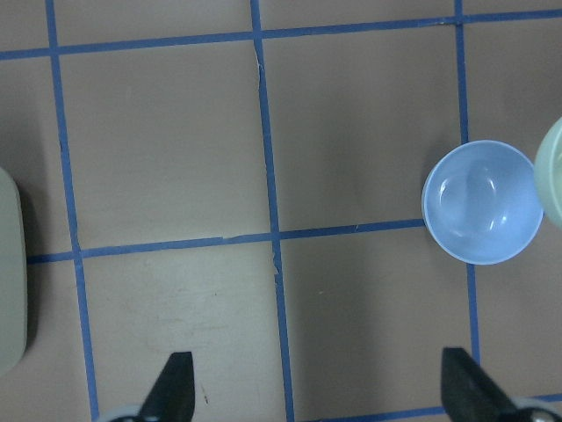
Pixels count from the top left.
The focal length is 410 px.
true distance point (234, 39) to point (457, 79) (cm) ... 27.4
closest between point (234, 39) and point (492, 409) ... point (492, 409)
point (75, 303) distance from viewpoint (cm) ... 49.8
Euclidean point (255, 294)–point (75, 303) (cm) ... 22.1
